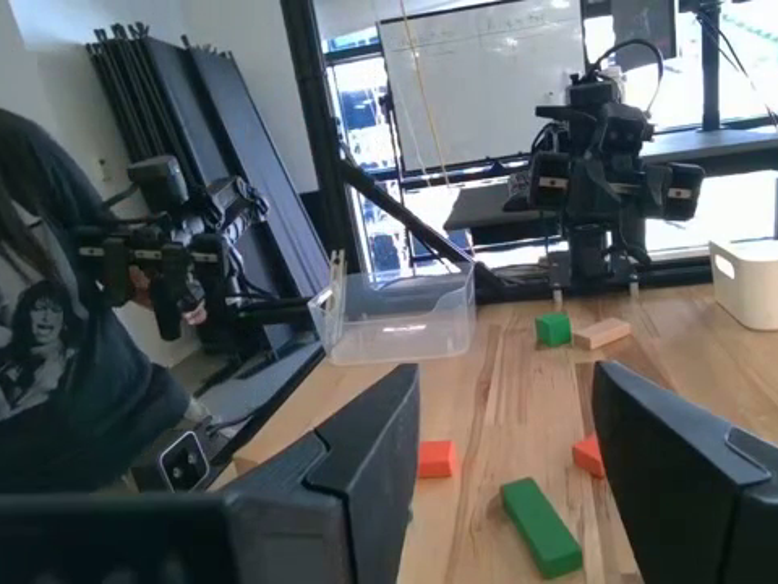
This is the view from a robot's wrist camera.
**Question:** Seen from the reverse side of a transparent slide of this photo, which side of the green block at pixel column 555, row 549 is the red block at pixel column 436, row 451 on: left or right?
**Answer:** right

**Question:** From the camera's view, which way should the green block at pixel column 555, row 549 not be slid if it is meant to get closer to the red block at pixel column 436, row 451 sideways: left or right?
**Answer:** right

